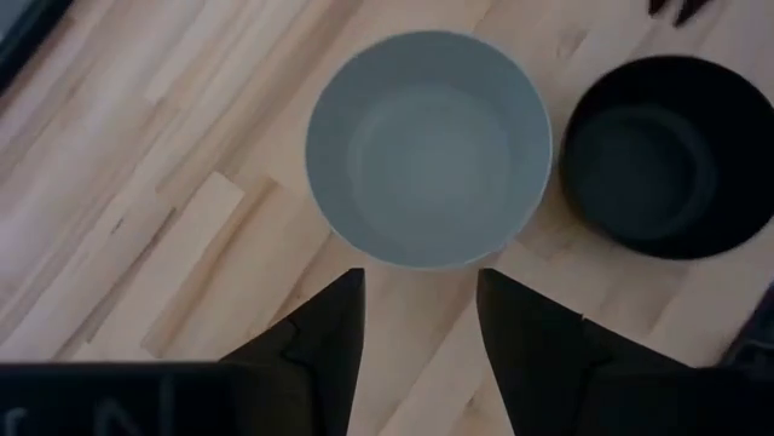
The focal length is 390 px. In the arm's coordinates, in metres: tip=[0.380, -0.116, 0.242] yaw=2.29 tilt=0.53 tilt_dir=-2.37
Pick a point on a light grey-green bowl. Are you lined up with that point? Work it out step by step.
Light grey-green bowl: pixel (425, 143)
Spot straight below the gripper: (412, 293)
Error right in the image: about 0.013 m
Error up in the image: about 0.129 m
Image right, in the arm's axes = (cos(yaw), sin(yaw)) = (cos(2.29), sin(2.29)) = (-0.659, 0.752)
Image up, in the arm's axes = (-sin(yaw), cos(yaw)) = (-0.752, -0.659)
Move = error right * image right + error up * image up = 0.013 * (-0.659, 0.752) + 0.129 * (-0.752, -0.659) = (-0.106, -0.075) m
New position = tip + move = (0.380, -0.116) + (-0.106, -0.075) = (0.274, -0.191) m
Distance to move = sqrt((-0.106)^2 + (-0.075)^2) = 0.130 m
Lined up (within 0.02 m)? 0.130 >= 0.02, so no
